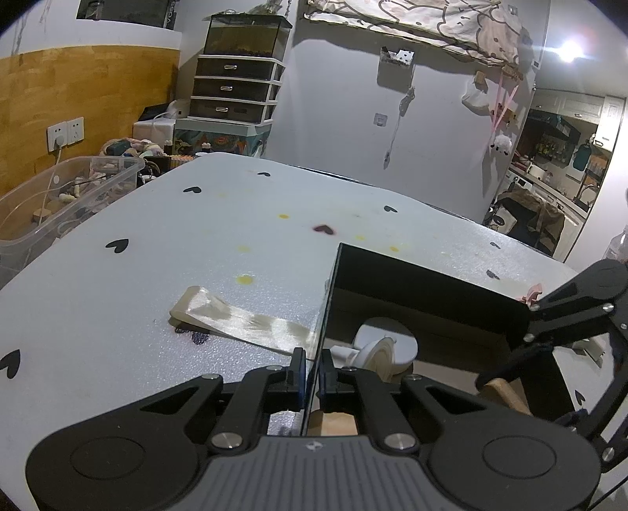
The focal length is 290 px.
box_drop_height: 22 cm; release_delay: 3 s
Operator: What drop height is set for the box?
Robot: 22 cm
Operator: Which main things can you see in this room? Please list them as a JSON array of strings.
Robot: ["black gripper", "black open box", "white table", "cream strip", "clear plastic tub", "drawer unit", "glass tank", "wall sockets", "kitchen cabinets", "ceiling light"]
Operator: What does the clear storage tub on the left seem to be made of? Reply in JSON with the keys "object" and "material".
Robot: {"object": "clear storage tub", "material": "plastic"}
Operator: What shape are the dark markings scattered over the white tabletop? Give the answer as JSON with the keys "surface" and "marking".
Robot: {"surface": "white tabletop", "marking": "hearts"}
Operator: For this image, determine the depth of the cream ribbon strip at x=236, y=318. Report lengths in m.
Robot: 0.229 m
